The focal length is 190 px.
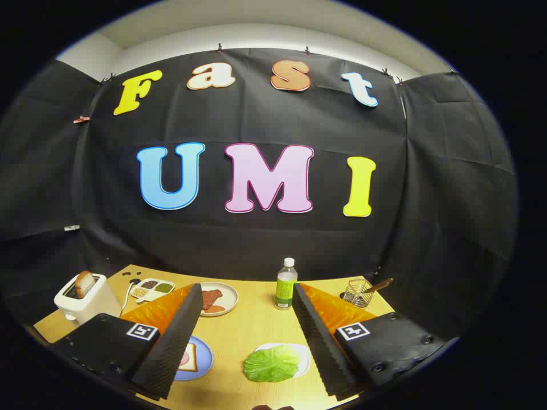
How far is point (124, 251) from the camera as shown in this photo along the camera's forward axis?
28.67 inches

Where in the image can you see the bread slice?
(190,363)

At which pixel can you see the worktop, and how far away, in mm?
(252,324), 448 mm

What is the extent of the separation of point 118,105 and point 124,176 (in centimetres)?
53.4

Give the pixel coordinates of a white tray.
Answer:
(303, 355)

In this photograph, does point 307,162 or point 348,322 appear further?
point 307,162

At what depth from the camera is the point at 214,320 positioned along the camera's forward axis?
449 mm

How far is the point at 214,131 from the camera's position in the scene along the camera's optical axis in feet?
2.349

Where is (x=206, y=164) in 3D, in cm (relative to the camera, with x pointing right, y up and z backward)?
(-27.5, 19.9, -72.9)

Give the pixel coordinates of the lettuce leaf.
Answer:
(271, 365)

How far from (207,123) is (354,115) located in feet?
2.310

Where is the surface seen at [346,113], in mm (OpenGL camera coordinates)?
(373, 515, -769)

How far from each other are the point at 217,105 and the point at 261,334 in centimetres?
100.5

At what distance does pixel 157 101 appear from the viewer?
0.666 m

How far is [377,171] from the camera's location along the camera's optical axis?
80.8 centimetres

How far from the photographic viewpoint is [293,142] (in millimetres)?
754

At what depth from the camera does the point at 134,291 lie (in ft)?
1.575

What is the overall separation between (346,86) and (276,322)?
4.098ft

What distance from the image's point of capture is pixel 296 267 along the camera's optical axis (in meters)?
0.808

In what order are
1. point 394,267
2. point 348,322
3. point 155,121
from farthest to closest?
point 394,267 → point 155,121 → point 348,322

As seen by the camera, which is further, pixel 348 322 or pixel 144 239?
pixel 144 239

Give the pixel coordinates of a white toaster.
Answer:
(86,299)
